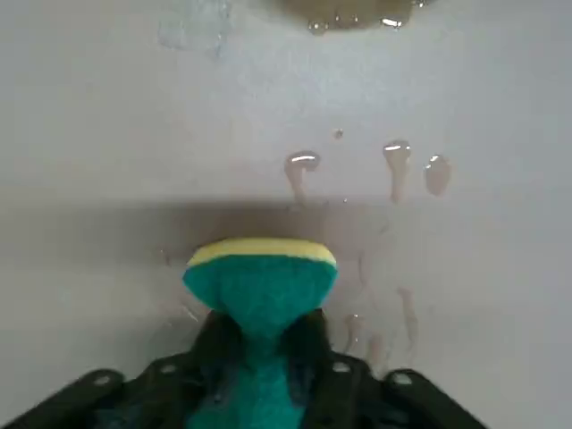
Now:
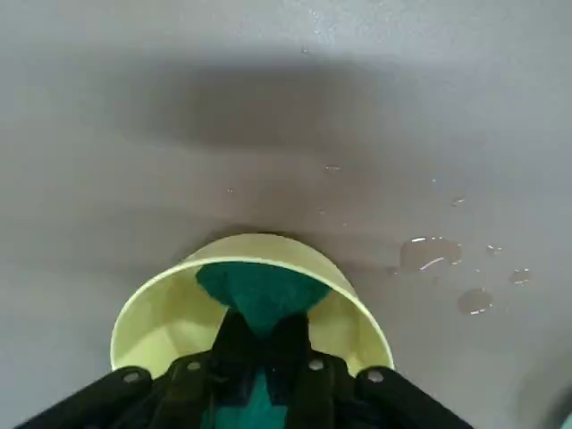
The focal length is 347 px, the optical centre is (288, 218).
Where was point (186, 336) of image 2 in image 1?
out of view
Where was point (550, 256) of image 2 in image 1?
out of view
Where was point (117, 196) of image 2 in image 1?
out of view
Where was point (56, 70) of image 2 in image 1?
out of view
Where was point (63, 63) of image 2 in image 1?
out of view
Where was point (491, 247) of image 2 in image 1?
out of view
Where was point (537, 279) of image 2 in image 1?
out of view
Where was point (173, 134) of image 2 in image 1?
out of view
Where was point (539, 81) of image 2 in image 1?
out of view
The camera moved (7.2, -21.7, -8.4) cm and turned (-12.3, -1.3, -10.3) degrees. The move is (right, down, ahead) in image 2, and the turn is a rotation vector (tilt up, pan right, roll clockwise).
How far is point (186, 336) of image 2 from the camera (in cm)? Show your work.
In image 1: out of view, so can't triangulate
Depth by eye ≈ 18.3 cm
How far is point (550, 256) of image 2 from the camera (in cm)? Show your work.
In image 1: out of view, so can't triangulate
Depth by eye ≈ 16.5 cm
